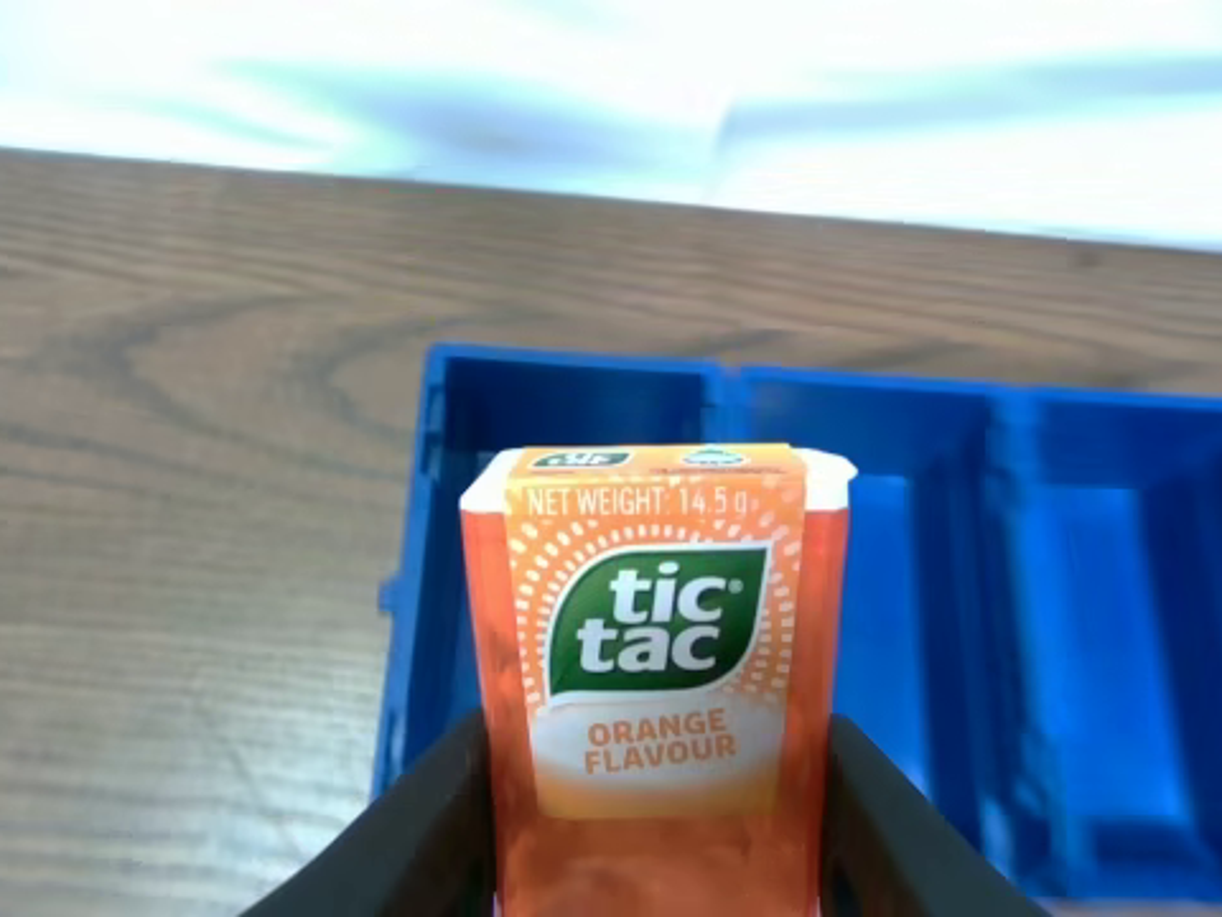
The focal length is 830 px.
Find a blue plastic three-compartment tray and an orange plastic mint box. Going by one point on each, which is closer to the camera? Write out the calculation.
Blue plastic three-compartment tray: pixel (1093, 678), depth ≈ 33.0 cm
Orange plastic mint box: pixel (655, 551), depth ≈ 6.9 cm
Comparison: 6.9 < 33.0
Answer: orange plastic mint box
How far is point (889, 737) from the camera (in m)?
0.32
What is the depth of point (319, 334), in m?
0.36
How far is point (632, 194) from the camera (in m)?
0.39
